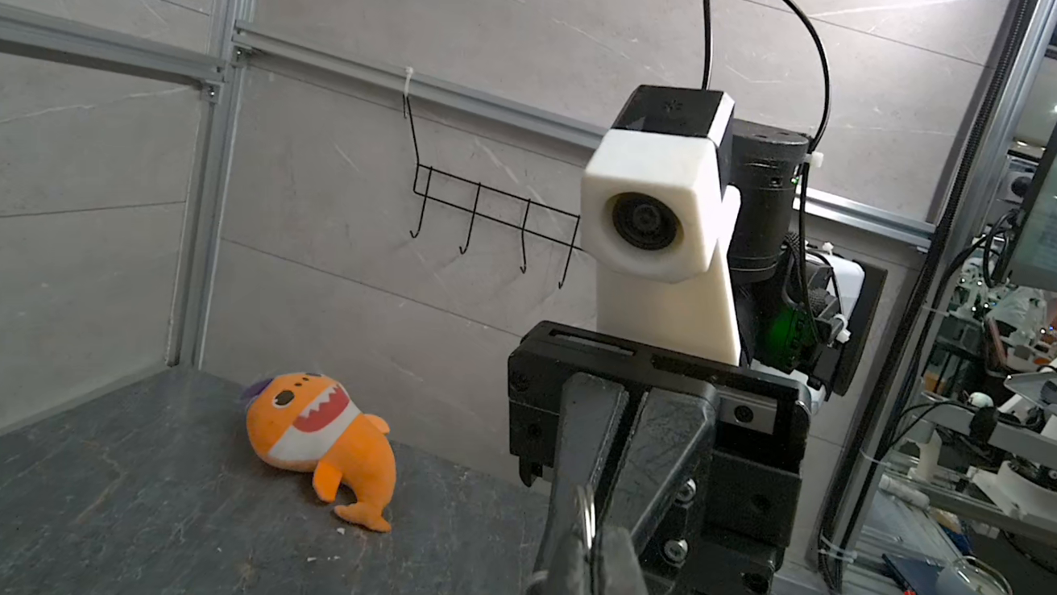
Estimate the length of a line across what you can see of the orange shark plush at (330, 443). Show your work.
Physical span ≈ 21.3 cm
Edge pixels: (252, 386), (393, 490)
Span in pixels = √((393 - 252)² + (490 - 386)²) = 175 px
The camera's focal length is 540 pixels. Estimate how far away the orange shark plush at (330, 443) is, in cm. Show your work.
Distance from the camera = focal length · physical span / span in pixels = 540 · 21.3 / 175 = 65.7 cm
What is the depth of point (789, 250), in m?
0.265
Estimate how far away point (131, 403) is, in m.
0.703
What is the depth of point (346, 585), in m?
0.543
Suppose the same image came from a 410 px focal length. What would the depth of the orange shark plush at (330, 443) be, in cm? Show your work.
Distance from the camera = focal length · physical span / span in pixels = 410 · 21.3 / 175 = 49.9 cm
